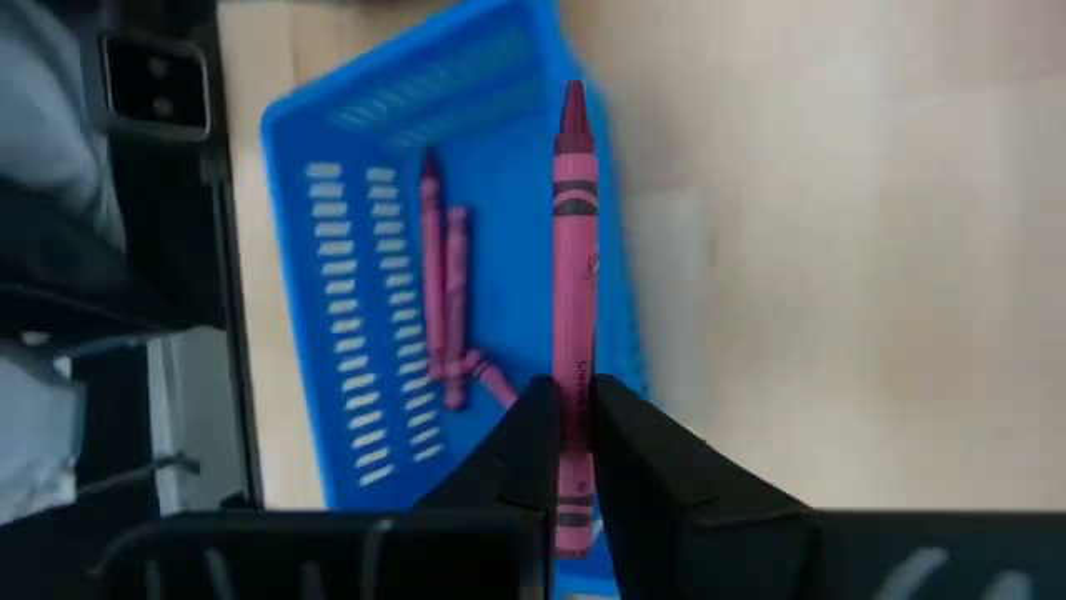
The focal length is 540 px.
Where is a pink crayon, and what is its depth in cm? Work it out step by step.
Pixel: (575, 207)
Edges: (575, 82), (575, 557)
Apparent size = 557 - 82 = 475 px
Physical size ≈ 8.9 cm
Distance = focal length * physical size / apparent size = 540 * 8.9 / 475 = 10.1 cm
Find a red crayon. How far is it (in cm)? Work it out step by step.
Pixel: (457, 244)
Edges: (454, 409), (457, 207)
Apparent size = sqrt((457 - 454)^2 + (409 - 207)^2) = 202 px
Physical size ≈ 7.9 cm
Distance = focal length * physical size / apparent size = 540 * 7.9 / 202 = 21.1 cm
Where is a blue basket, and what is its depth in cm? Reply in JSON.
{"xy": [457, 89], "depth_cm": 17.0}
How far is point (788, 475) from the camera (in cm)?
16.0
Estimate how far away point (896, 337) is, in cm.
14.3
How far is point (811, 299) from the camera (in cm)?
15.3
